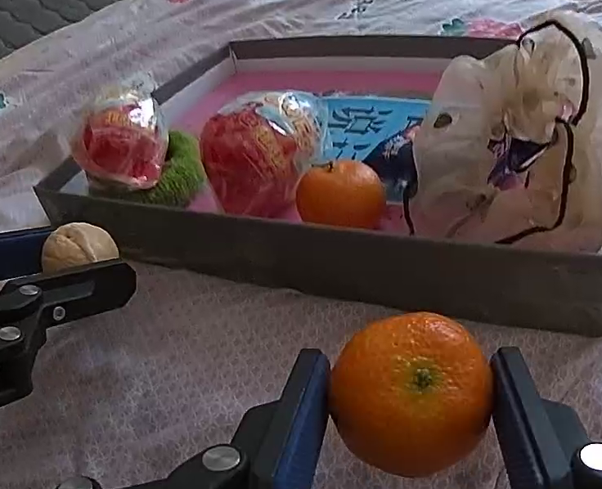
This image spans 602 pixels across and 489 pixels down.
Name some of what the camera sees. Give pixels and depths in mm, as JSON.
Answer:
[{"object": "mandarin", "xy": [411, 393], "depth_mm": 103}, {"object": "tray", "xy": [500, 271], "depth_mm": 160}]

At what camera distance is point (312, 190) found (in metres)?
0.21

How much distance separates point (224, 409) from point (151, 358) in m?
0.04

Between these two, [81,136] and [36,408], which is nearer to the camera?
[36,408]

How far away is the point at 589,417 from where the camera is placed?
13.4 centimetres

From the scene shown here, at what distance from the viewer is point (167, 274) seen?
23.5cm

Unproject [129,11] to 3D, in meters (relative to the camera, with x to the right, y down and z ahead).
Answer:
(-0.278, -0.345, 0.681)

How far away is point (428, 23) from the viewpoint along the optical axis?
44.3cm

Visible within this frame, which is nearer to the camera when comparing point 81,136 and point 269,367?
point 269,367

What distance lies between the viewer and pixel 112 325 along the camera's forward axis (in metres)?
0.21

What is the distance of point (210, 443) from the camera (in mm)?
160

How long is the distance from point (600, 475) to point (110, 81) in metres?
0.50

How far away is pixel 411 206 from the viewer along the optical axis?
194mm

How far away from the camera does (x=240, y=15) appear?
1.763ft

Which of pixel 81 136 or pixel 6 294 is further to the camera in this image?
pixel 81 136

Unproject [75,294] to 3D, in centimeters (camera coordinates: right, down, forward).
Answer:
(-8.0, 1.7, 16.4)

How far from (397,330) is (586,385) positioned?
8.3 cm

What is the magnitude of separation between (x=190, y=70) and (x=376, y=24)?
0.643 ft
